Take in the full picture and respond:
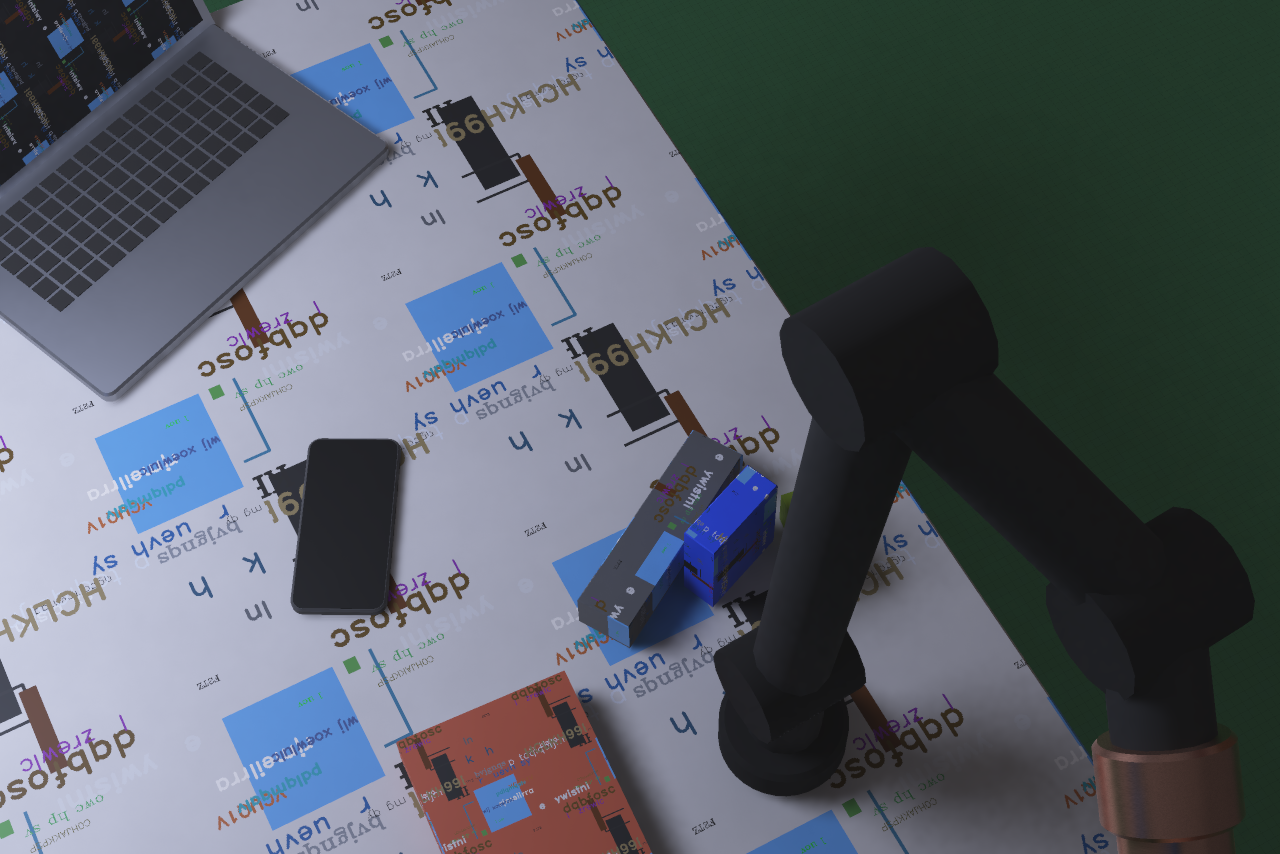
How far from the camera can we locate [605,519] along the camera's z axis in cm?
159.7

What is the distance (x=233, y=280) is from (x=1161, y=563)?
91.2 centimetres

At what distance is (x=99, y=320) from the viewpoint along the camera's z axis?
1.684 metres

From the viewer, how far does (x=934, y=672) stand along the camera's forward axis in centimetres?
152.8

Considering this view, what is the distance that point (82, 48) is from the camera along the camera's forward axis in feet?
5.759

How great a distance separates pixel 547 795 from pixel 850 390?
1.962 ft

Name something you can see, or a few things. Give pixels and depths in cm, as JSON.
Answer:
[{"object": "laptop", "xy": [149, 176], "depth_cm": 175.7}]

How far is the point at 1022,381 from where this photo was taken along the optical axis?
104.91 inches

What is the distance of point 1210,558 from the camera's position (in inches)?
40.77

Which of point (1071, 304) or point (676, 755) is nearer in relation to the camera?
point (676, 755)

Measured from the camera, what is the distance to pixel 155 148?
1.772 meters

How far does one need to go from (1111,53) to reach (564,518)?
1635 mm

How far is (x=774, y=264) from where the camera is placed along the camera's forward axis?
108.83 inches

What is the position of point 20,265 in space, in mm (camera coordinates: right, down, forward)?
(-509, -133, 1712)

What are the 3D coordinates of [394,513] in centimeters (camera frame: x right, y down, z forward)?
(-18.8, 6.6, 159.5)

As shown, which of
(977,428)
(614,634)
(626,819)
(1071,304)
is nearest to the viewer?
(977,428)

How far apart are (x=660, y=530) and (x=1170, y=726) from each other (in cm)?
57.2

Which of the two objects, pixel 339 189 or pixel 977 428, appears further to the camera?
pixel 339 189
